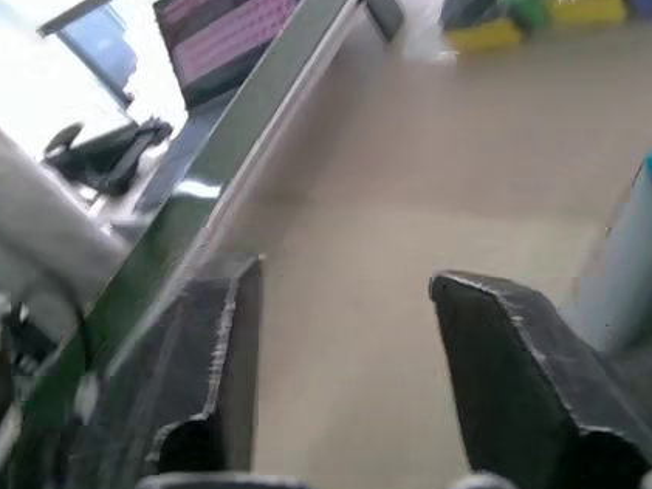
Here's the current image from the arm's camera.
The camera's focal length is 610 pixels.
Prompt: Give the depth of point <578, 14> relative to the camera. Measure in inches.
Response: Roughly 19.0 in

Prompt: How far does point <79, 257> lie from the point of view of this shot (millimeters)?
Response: Roughly 1031 mm

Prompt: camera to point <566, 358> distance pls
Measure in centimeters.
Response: Roughly 7.3 cm

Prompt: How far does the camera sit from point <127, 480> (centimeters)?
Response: Roughly 6.5 cm

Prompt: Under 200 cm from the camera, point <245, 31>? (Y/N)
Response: Y

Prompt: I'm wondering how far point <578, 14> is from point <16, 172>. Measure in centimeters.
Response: Roughly 85.8 cm

